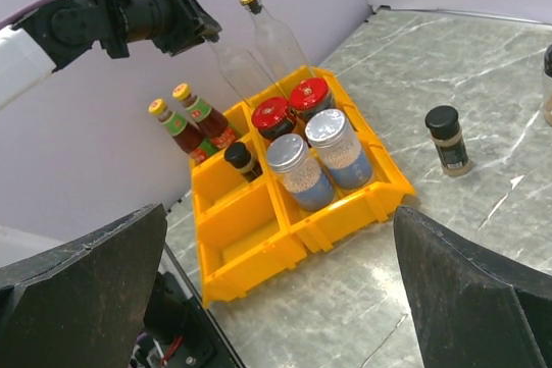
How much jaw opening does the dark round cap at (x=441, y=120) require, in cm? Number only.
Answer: 3.9
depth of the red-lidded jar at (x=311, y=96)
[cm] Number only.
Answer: 60.5
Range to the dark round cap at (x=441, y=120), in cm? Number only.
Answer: 50.1
